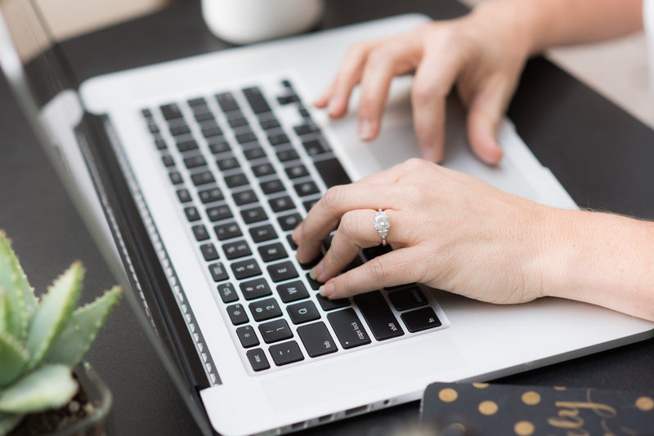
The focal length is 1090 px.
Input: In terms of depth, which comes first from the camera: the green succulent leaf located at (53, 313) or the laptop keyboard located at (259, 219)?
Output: green succulent leaf
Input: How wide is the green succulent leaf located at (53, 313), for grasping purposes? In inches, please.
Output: 0.7
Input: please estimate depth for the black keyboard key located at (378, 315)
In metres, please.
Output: 0.723
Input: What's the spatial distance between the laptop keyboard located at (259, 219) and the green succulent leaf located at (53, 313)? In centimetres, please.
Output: 24.7
